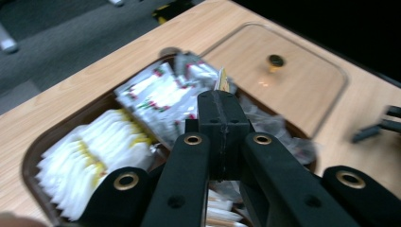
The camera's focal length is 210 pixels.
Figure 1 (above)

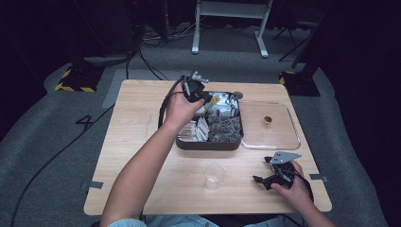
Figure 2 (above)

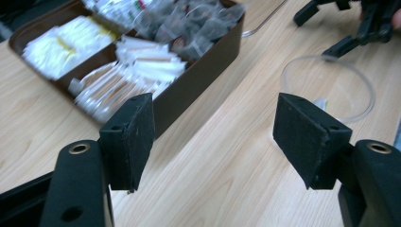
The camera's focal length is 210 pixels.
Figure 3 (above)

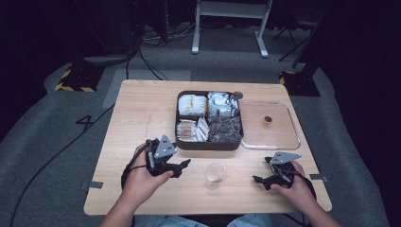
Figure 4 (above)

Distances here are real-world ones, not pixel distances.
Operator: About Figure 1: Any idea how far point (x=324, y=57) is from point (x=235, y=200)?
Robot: The distance of point (x=324, y=57) from point (x=235, y=200) is about 38.5 cm.
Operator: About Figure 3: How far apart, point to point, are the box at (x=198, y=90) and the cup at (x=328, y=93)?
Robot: The direct distance between the box at (x=198, y=90) and the cup at (x=328, y=93) works out to 17.2 cm.
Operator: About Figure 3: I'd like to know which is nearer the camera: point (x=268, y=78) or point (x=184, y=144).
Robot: Depth-wise, of point (x=268, y=78) and point (x=184, y=144), the nearer is point (x=184, y=144).
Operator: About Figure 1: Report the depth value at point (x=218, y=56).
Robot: The camera is separated from point (x=218, y=56) by 41.0 cm.
